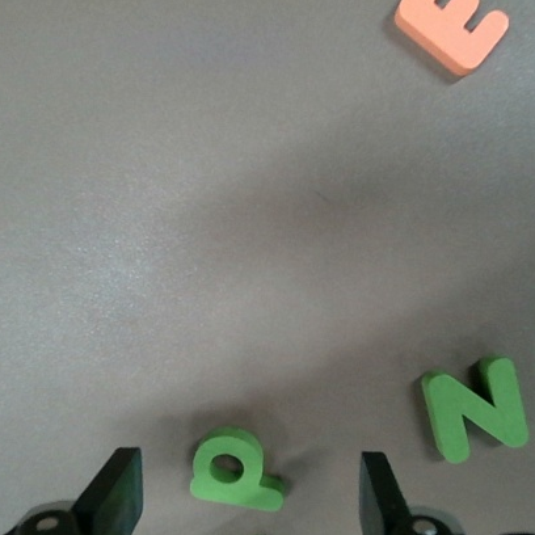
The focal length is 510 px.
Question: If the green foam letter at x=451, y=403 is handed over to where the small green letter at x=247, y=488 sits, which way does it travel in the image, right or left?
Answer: left

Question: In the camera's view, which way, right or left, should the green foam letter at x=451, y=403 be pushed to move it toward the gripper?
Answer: left

